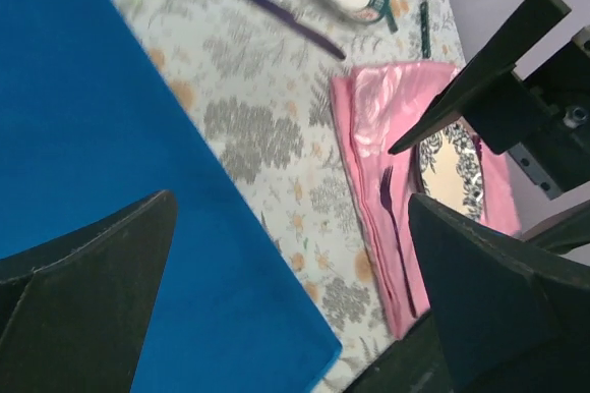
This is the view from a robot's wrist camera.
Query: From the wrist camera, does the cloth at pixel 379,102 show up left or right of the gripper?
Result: right
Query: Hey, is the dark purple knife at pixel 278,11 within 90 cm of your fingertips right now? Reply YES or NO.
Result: YES
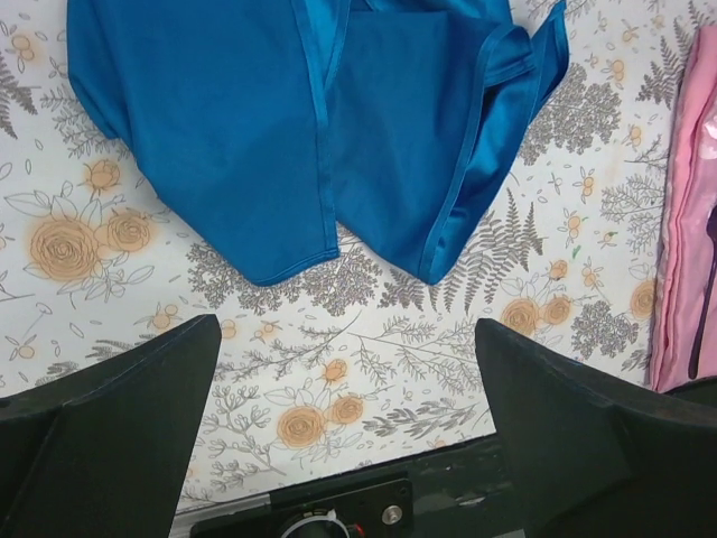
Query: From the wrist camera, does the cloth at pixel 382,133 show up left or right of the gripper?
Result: right
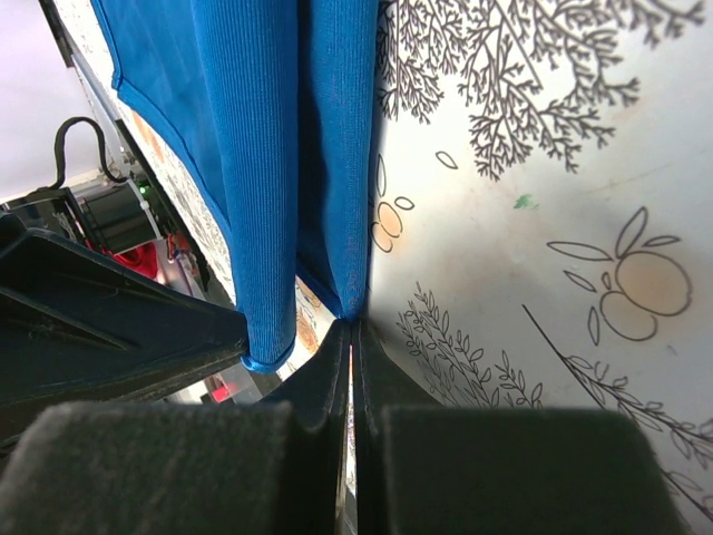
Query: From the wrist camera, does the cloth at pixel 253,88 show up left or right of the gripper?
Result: left
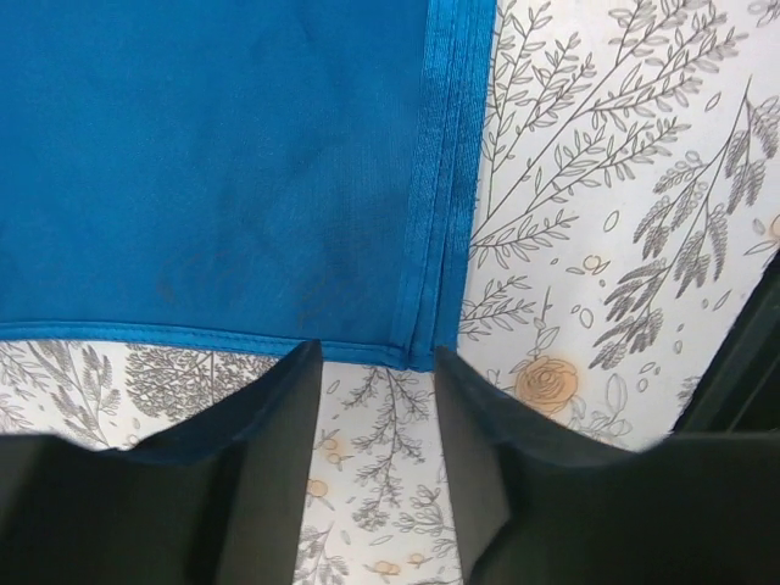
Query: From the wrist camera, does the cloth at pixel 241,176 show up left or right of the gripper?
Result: left
